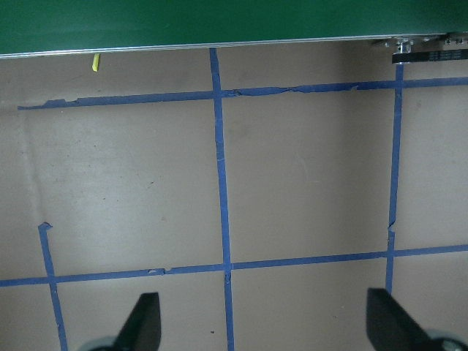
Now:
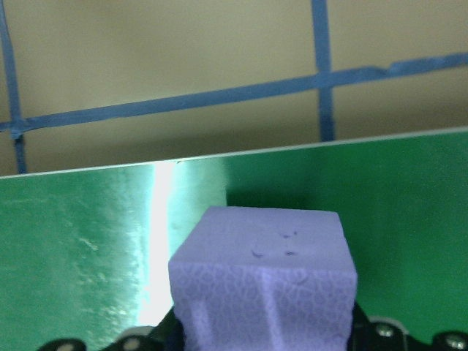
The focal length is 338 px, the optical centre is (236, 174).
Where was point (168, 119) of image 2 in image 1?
out of view
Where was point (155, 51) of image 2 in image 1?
out of view
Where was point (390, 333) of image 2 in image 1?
on the gripper
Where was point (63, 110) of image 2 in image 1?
out of view
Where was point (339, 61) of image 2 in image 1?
out of view
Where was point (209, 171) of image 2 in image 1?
out of view
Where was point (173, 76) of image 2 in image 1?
out of view
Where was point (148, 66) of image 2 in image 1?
out of view
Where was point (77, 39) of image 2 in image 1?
out of view
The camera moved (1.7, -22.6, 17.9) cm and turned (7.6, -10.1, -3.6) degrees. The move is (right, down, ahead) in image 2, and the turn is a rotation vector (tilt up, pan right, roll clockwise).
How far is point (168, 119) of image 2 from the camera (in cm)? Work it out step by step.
Same point in image 1: out of view, so can't triangulate
Estimated depth ≈ 25.6 cm
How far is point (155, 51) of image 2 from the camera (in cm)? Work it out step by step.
Same point in image 1: out of view, so can't triangulate
Estimated depth ≈ 25.2 cm
